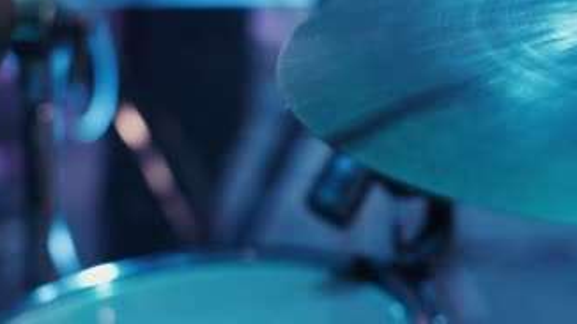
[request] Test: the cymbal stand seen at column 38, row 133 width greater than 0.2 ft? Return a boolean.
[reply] false
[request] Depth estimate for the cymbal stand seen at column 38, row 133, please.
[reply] 4 ft
